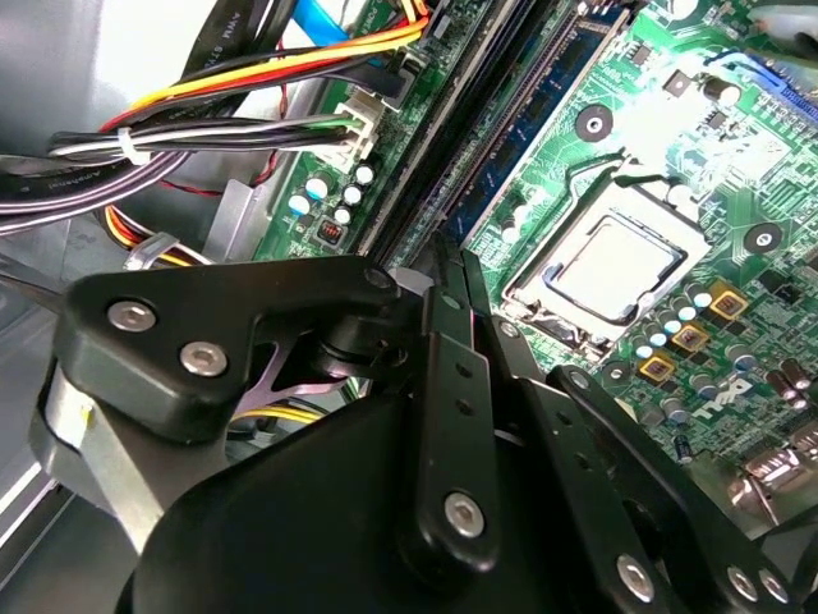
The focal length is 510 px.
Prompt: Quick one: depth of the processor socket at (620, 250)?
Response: 18.0 cm

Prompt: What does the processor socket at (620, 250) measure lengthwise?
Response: 7.0 cm

